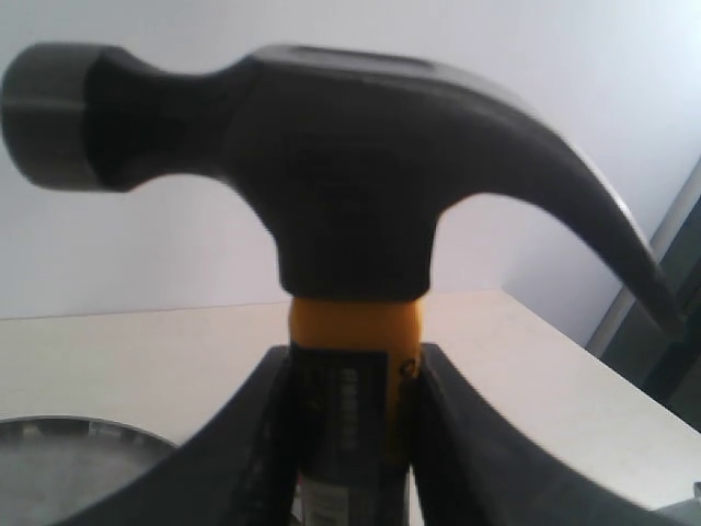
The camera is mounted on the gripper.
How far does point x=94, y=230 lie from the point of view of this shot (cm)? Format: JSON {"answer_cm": 49.1}
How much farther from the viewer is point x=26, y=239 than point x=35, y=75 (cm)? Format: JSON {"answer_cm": 38.5}
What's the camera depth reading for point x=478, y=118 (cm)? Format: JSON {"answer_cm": 7.8}
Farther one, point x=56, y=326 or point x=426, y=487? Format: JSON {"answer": "point x=56, y=326"}
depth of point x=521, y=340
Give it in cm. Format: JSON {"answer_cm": 83.7}
